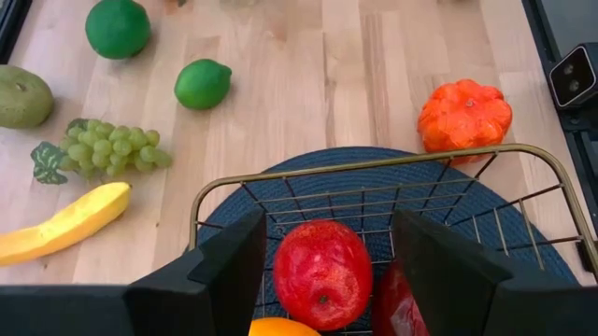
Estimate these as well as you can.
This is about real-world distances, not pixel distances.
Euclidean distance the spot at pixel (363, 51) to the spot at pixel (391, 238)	222 mm
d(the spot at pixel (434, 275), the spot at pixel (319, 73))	322 mm
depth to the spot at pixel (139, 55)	426 mm
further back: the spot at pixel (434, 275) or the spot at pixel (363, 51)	the spot at pixel (363, 51)
